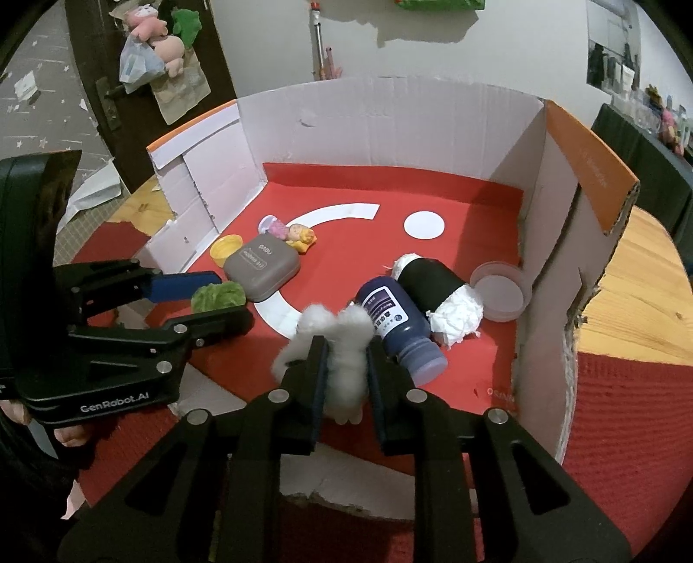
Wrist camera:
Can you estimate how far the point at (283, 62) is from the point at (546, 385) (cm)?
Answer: ~148.9cm
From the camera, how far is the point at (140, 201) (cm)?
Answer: ~39.0cm
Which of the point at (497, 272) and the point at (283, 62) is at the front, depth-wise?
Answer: The point at (497, 272)
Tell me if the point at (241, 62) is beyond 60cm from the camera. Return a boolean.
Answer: True
